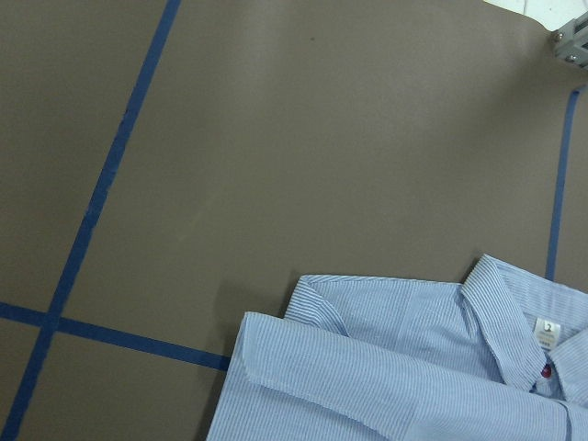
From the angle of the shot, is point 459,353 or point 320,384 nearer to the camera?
point 320,384

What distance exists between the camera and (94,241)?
0.307 meters

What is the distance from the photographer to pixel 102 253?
0.307m

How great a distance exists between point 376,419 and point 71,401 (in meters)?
0.210

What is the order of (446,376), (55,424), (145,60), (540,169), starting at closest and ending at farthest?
(55,424) < (446,376) < (145,60) < (540,169)

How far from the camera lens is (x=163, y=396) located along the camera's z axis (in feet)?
0.989

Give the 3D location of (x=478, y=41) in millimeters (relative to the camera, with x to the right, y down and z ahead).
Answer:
(182, -180, 423)

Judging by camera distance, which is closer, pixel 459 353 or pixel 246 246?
pixel 246 246

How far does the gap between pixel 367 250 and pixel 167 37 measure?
0.239 metres

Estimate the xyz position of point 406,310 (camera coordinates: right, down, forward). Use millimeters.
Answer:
(93, 72, 353)

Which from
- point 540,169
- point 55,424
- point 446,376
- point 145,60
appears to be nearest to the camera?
point 55,424

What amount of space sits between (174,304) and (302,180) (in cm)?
14.0

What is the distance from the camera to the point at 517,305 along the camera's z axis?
37.9 cm

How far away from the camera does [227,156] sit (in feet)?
1.118

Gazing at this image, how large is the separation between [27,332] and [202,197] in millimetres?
150

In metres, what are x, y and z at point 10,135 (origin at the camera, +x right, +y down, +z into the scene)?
(-0.202, -0.062, 0.303)

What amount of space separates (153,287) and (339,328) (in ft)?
0.476

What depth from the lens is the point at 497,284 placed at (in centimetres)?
37.6

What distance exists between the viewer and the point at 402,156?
0.380m

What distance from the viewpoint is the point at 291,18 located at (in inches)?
14.80

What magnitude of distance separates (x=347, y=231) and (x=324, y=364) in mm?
111

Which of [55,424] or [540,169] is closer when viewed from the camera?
[55,424]

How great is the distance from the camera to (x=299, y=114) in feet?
1.189
